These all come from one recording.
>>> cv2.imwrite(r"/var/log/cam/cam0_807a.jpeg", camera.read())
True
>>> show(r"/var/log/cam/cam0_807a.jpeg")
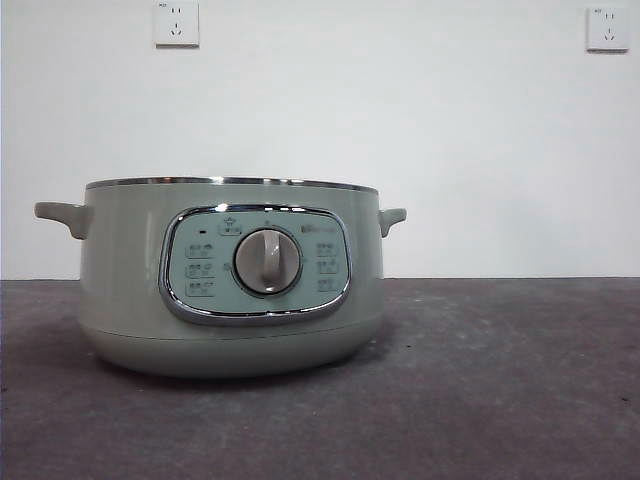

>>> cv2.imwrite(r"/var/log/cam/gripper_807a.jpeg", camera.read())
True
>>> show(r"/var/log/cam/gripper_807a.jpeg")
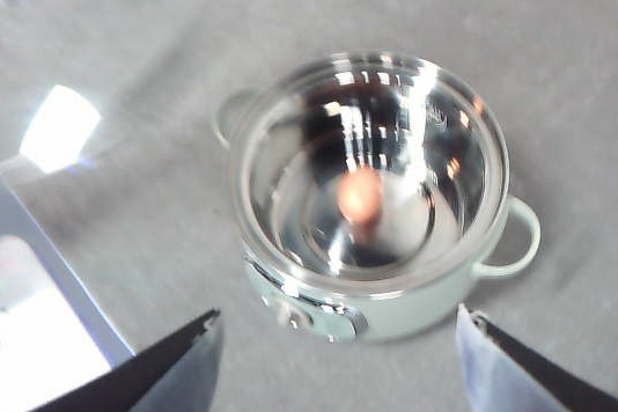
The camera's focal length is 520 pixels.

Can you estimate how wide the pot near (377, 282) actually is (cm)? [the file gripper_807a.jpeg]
23.0 centimeters
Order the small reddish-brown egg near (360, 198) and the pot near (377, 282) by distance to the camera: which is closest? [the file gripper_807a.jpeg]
The pot
